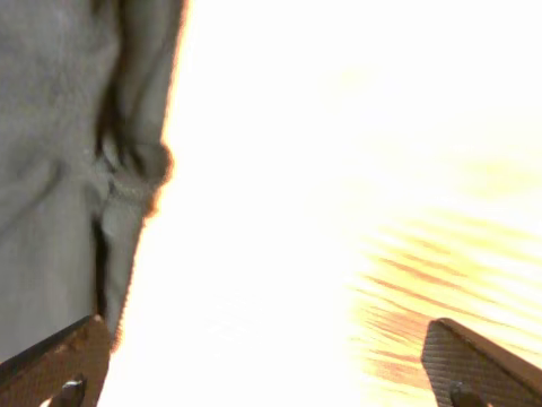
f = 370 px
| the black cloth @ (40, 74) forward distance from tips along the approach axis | 6.9 cm |
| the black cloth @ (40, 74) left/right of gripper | left |
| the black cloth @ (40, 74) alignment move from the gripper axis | left 8.4 cm, up 5.8 cm |
